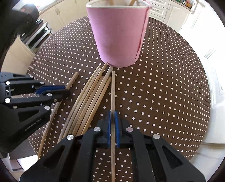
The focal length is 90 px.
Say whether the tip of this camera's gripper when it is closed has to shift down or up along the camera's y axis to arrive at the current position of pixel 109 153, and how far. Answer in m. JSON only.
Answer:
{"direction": "down", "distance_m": 0.063}

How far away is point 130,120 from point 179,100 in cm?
10.5

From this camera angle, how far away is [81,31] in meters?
0.180

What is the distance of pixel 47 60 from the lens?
166mm

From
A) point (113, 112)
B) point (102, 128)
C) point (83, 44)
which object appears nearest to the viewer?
point (102, 128)

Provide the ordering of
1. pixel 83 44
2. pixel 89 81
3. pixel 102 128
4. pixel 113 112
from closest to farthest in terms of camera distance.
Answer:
pixel 102 128 → pixel 113 112 → pixel 89 81 → pixel 83 44

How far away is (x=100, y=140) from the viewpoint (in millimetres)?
68

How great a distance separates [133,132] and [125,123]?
18mm

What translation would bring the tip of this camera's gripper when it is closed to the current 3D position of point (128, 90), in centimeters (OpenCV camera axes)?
(2.5, -3.8, 1.4)

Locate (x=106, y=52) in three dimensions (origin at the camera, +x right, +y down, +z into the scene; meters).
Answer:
(-0.010, -0.061, 0.125)

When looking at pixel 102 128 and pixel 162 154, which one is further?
pixel 102 128

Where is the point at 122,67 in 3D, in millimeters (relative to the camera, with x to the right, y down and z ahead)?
(18, -44, 155)

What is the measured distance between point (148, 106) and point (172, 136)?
0.259 feet

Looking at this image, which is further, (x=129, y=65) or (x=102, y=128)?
(x=129, y=65)

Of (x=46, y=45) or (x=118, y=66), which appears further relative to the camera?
(x=46, y=45)

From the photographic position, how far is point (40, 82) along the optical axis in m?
0.119

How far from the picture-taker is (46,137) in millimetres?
120

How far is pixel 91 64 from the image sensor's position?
15.6 centimetres

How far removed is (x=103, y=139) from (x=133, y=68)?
128 millimetres

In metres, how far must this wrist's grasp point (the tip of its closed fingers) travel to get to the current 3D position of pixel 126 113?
0.021

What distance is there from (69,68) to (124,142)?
0.531 ft

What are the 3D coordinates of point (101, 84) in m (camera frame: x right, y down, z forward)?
(-0.018, -0.011, 0.141)

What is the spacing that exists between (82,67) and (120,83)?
79 mm

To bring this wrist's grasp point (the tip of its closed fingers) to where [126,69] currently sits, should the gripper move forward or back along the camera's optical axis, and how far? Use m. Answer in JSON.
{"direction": "forward", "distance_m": 0.024}

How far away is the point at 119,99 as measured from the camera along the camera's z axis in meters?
0.139

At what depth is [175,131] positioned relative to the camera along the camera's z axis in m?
0.117

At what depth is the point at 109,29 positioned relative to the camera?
0.082 metres
